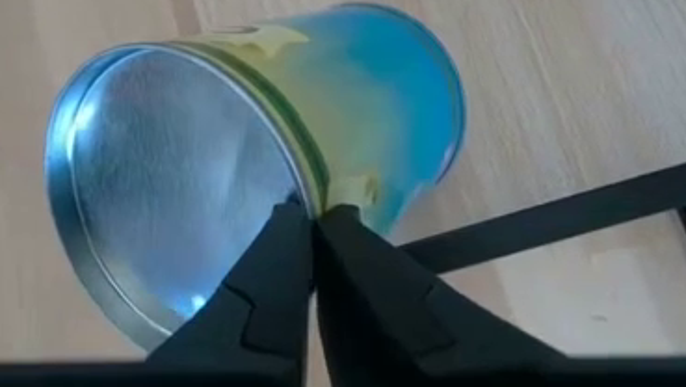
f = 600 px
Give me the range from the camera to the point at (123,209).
about 0.125 m
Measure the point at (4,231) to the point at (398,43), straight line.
about 0.315 m
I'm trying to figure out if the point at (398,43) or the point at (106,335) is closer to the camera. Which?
the point at (398,43)
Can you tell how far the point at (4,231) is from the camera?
about 0.360 m
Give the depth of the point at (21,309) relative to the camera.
about 0.355 m
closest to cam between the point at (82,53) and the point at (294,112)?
the point at (294,112)
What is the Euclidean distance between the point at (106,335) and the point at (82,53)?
about 0.183 m
